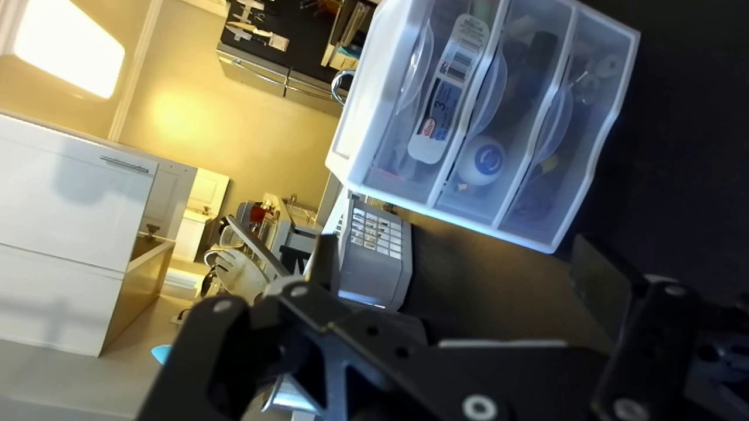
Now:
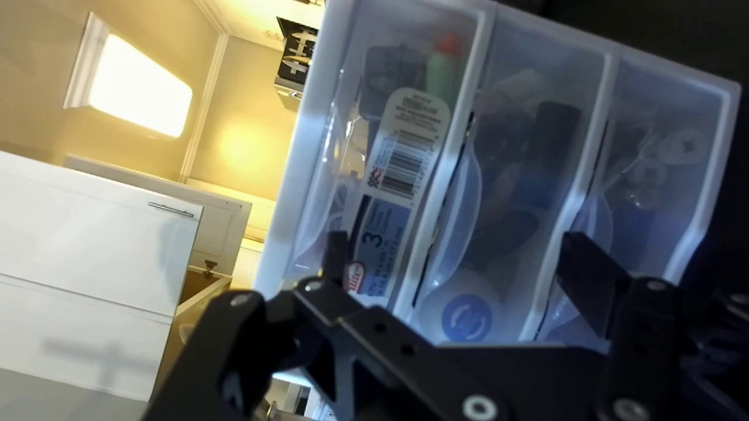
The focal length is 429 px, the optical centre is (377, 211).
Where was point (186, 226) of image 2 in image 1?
[140, 182]
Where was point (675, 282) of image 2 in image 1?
[600, 138]
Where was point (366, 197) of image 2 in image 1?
[437, 79]
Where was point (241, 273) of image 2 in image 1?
[183, 241]
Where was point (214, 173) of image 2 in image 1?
[146, 140]
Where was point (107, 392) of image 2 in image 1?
[52, 347]
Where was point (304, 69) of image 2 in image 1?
[249, 36]
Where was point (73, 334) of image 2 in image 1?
[13, 290]
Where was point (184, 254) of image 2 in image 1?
[136, 210]
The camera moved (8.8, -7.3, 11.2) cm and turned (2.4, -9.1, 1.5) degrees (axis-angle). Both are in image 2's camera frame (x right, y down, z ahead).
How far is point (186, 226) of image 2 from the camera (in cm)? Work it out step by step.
Same point in image 1: (140, 182)
Lens distortion: small
With the camera's turn undone = (140, 182) rotated by (-2.4, 9.1, -1.5) degrees = (222, 206)
Disparity in x = 222 − 186 = 36 px
Pixels from centre = 222 − 377 = -155 px
Depth = (focal length × move right − pixels from centre × move ahead) / disparity = (429 × 8.8 − (-155) × 11.2) / 36 = (3775.2 − (-1736)) / 36 = 5511.2 / 36 = 153.1 cm
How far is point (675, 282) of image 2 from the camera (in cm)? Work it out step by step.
Same point in image 1: (600, 138)
Lens distortion: small
With the camera's turn undone = (600, 138) rotated by (-2.4, 9.1, -1.5) degrees = (691, 143)
Disparity in y = 143 − 282 = -139 px
Pixels from centre = 143 − 211 = -68 px
Depth = (focal length × move down − pixels from centre × move ahead) / disparity = (429 × (-7.3) − (-68) × 11.2) / (-139) = (-3131.7 − (-761.6)) / (-139) = -2370.1 / (-139) = 17.1 cm
